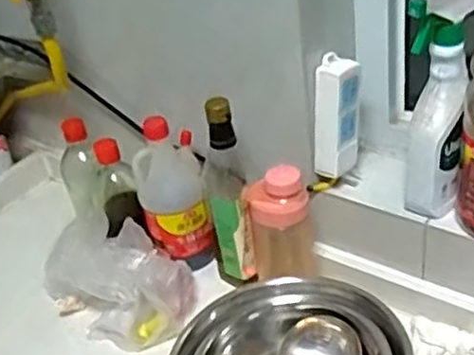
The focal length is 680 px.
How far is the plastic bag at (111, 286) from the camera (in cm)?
83.9
